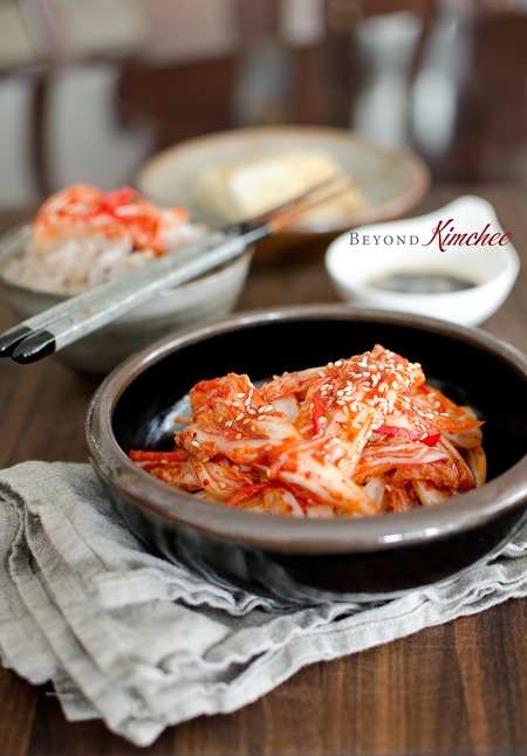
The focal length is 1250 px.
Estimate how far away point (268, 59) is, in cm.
106.3
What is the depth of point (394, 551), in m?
0.449
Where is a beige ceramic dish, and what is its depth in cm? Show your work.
Position in the image: (347, 149)
Opposite edges: (145, 165), (429, 184)
Span in the image = √((429 − 145)² + (184 − 165)²) = 285 px
Real span ≈ 18.5 cm
Depth = focal length × real span / span in the image = 1250 × 18.5 / 285 = 81.1 cm
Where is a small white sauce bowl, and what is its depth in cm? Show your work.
Position in the image: (430, 254)
Opposite edges: (327, 266), (519, 259)
Span in the image = √((519 − 327)² + (266 − 259)²) = 192 px
Real span ≈ 10.4 cm
Depth = focal length × real span / span in the image = 1250 × 10.4 / 192 = 67.7 cm
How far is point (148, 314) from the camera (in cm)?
59.7
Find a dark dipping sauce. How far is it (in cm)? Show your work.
Position in the image: (421, 283)
Opposite edges: (368, 281), (474, 284)
Span in the image = √((474 − 368)² + (284 − 281)²) = 106 px
Real span ≈ 5.7 cm
Depth = focal length × real span / span in the image = 1250 × 5.7 / 106 = 67.2 cm
